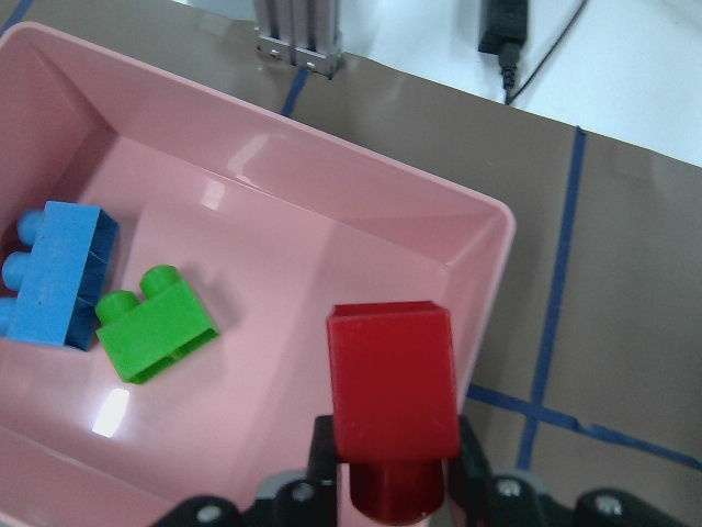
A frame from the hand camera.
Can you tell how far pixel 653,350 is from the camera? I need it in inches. 14.9 in
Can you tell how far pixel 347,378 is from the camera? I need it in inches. 5.2 in
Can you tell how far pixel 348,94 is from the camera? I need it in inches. 16.6 in
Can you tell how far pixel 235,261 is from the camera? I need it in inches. 14.6 in
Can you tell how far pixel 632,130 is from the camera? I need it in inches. 17.6 in
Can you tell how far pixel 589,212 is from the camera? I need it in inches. 16.1 in
